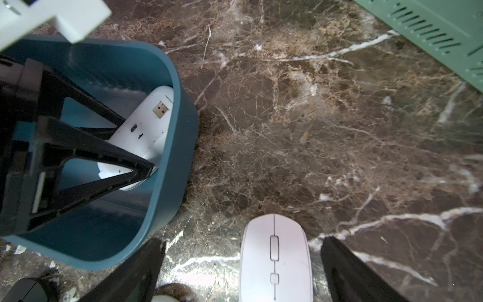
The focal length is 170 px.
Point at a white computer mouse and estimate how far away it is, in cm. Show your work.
Location: (275, 271)
Endpoints: (240, 258), (310, 258)
Apparent size = 310 − 240 = 70 px
Physical size ≈ 5.5 cm
Depth = focal length × physical size ÷ apparent size = 170 × 5.5 ÷ 70 = 13.4 cm
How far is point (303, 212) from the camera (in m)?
0.16
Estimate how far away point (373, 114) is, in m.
0.16
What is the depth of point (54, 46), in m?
0.17
